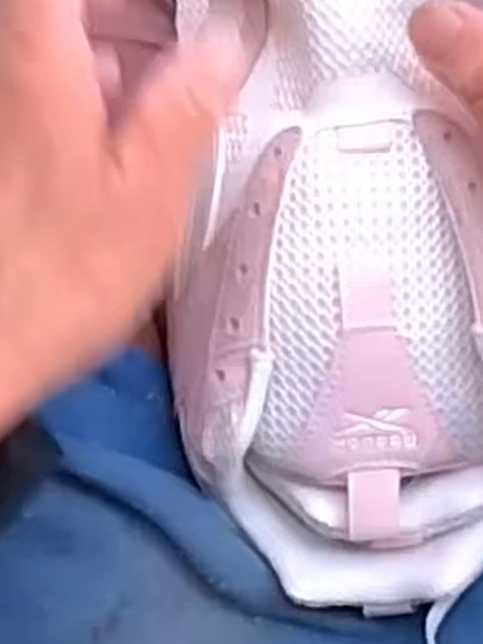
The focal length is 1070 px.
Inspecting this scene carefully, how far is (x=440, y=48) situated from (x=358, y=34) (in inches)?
1.16

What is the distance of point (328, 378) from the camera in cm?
31.1

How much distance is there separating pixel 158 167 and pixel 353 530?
133 mm

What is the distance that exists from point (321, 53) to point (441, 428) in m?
0.116

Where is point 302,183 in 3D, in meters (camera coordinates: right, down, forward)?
(0.018, -0.041, 0.310)

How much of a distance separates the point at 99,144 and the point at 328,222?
85 mm

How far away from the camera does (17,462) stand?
0.954 ft

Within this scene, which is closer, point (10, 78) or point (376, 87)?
point (10, 78)

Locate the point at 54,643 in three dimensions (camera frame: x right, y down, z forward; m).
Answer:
(-0.056, 0.098, 0.335)

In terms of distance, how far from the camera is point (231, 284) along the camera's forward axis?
31.6 centimetres

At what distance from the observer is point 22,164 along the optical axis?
0.783 feet

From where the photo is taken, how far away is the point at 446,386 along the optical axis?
311 mm

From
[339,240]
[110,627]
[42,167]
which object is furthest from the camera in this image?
[110,627]

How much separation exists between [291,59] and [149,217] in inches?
3.76

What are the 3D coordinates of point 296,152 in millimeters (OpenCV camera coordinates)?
(16, -50, 314)

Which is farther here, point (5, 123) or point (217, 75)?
point (217, 75)

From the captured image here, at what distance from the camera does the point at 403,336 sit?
307 millimetres

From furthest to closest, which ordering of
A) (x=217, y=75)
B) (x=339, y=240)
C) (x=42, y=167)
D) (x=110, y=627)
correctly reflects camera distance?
(x=110, y=627) → (x=339, y=240) → (x=217, y=75) → (x=42, y=167)

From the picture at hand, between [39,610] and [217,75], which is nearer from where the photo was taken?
[217,75]

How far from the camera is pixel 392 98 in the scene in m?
0.308

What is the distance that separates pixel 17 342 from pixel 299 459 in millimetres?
117

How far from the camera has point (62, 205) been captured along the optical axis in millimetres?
238

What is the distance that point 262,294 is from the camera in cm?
31.2
